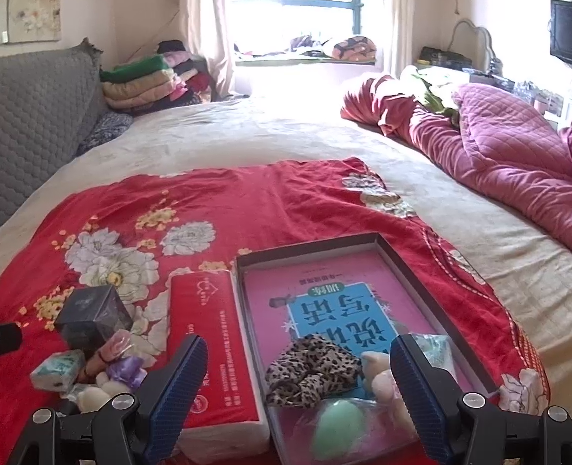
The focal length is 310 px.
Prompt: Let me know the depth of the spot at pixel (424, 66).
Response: 2.67 m

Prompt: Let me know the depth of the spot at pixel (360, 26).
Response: 3.13 m

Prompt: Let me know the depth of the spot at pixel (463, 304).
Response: 0.36 m

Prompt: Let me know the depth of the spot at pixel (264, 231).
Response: 0.54 m

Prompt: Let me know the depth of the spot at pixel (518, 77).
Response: 1.86 m

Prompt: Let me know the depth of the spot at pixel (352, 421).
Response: 0.22 m

